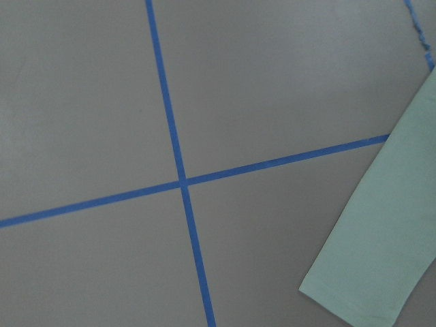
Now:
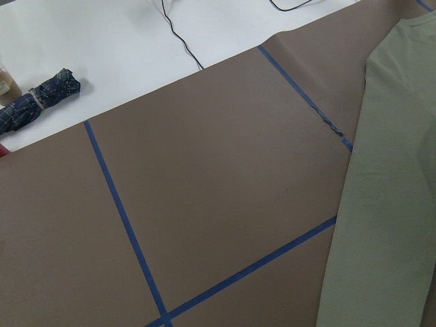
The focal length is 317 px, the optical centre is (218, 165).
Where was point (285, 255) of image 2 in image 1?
[322, 158]
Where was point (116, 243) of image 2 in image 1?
[147, 94]
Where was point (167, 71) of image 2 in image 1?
out of view
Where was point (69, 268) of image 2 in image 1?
[91, 105]
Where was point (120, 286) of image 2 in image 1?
[142, 139]
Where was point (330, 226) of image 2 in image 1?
[378, 143]
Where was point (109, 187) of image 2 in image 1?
[149, 30]
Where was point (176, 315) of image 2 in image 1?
[194, 183]
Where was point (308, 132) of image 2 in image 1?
[391, 34]
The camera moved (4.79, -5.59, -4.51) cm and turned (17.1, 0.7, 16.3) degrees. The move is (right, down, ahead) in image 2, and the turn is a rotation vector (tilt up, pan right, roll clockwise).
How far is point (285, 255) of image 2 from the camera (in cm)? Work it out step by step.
In image 1: (322, 158)
Lens distortion: small
Corrected for the turn = (322, 158) rotated by (-17.1, -0.7, -16.3) degrees = (328, 224)
Disparity in x = 328 - 285 = 43 px
Pixels from centre = 328 - 218 = 110 px
Depth = (focal length × move right - pixels from centre × move ahead) / disparity = (317 × 4.79 - 110 × (-4.51)) / 43 = (1518.43 - (-496.1)) / 43 = 2014.53 / 43 = 46.8 cm
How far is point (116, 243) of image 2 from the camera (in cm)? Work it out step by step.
In image 1: (147, 94)
Lens distortion: small
Corrected for the turn = (147, 94) rotated by (-17.1, -0.7, -16.3) degrees = (140, 212)
Disparity in y = 212 - 243 = -31 px
Pixels from centre = 212 - 165 = 47 px
Depth = (focal length × move down - pixels from centre × move ahead) / disparity = (317 × (-5.59) - 47 × (-4.51)) / (-31) = (-1772.03 - (-211.97)) / (-31) = -1560.06 / (-31) = 50.3 cm
